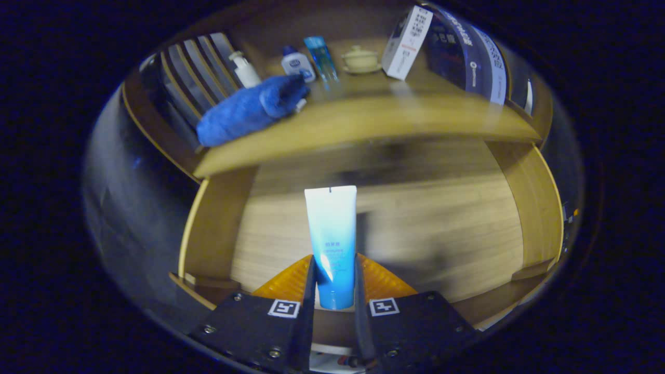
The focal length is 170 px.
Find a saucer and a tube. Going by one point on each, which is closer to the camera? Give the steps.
Saucer: at (347, 69), depth ≈ 25.9 cm
Tube: at (331, 200), depth ≈ 12.1 cm
Comparison: 12.1 < 25.9
Answer: tube
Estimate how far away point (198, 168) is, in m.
0.203
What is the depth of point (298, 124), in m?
0.200
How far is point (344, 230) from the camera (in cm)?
12.3
